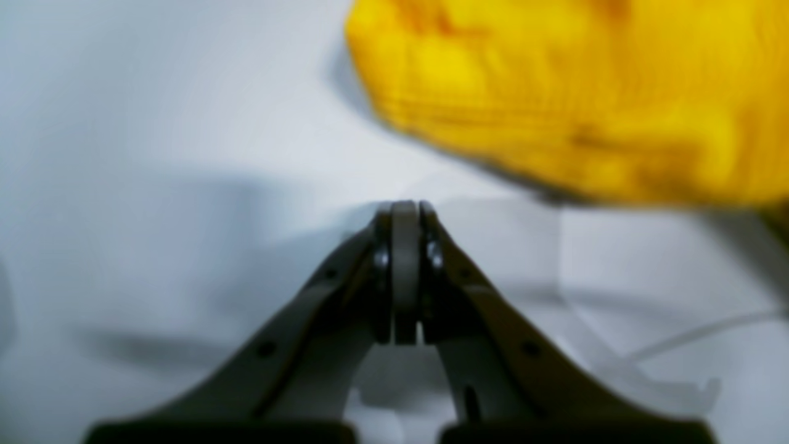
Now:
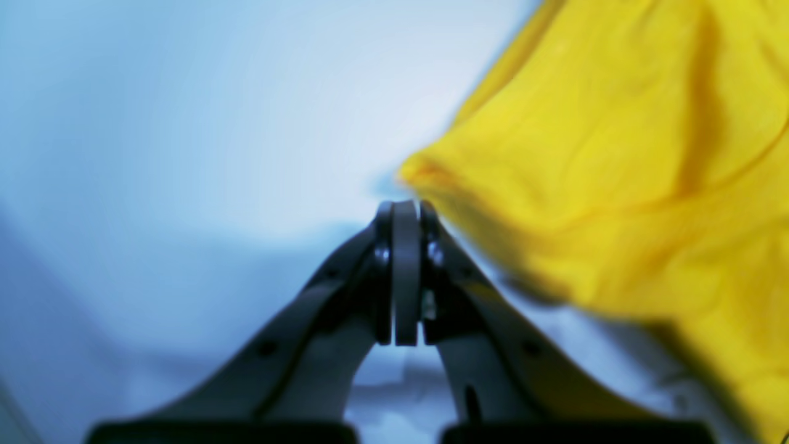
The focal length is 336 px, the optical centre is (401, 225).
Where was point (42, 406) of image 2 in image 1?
out of view
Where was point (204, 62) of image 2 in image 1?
out of view
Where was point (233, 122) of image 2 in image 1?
out of view
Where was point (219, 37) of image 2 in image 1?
out of view
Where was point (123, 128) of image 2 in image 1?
out of view
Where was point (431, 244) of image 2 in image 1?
on the gripper
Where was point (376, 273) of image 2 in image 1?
on the gripper
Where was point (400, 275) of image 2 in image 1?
moved
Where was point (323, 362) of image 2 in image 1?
on the gripper
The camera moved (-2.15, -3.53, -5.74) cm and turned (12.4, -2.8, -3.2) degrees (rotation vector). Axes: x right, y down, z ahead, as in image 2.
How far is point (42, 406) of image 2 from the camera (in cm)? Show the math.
Match in image 1: out of view, so can't triangulate
Estimated depth ≈ 27.2 cm
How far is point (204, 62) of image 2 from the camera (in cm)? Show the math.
Match in image 1: out of view, so can't triangulate
Estimated depth ≈ 18.6 cm
